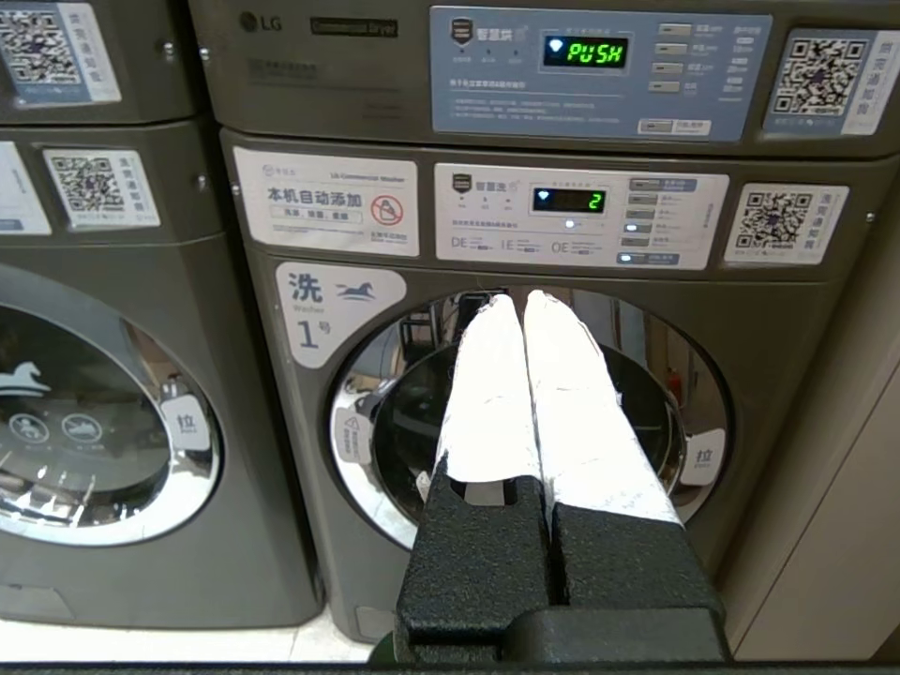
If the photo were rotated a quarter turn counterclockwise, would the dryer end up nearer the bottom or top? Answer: bottom
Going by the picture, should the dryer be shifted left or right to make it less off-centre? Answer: right
